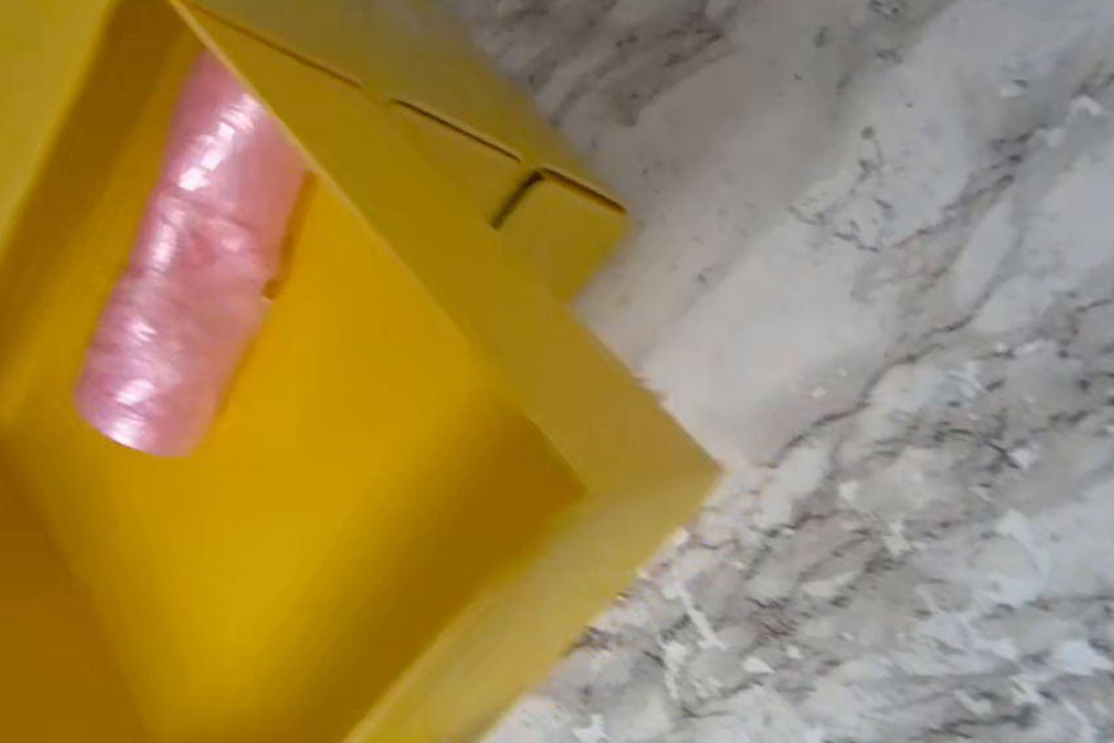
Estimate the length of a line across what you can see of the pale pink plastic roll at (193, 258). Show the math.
True span ≈ 3.4 cm
Edges: (136, 238), (267, 285)
Span in pixels = √((267 − 136)² + (285 − 238)²) = 139 px
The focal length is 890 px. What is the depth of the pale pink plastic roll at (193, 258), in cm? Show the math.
Distance from the camera = focal length × true span ÷ span in pixels = 890 × 3.4 ÷ 139 = 21.8 cm
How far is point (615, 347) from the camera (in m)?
0.349
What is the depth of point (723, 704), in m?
0.316
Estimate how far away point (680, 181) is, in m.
0.336
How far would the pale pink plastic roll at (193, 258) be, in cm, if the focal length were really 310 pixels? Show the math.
Distance from the camera = focal length × true span ÷ span in pixels = 310 × 3.4 ÷ 139 = 7.6 cm
